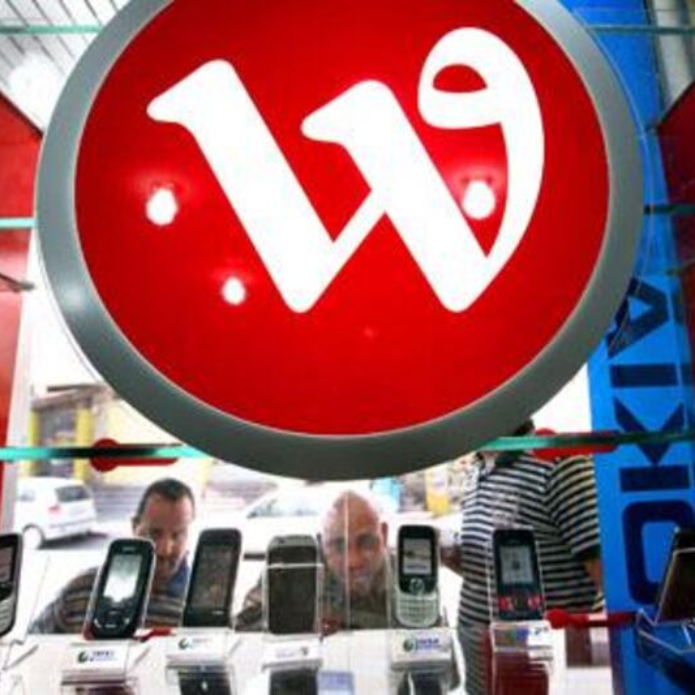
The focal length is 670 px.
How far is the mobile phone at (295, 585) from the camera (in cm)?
90.2
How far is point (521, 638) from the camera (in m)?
0.87
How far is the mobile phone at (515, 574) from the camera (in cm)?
90.0
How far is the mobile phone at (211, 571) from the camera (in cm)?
91.3
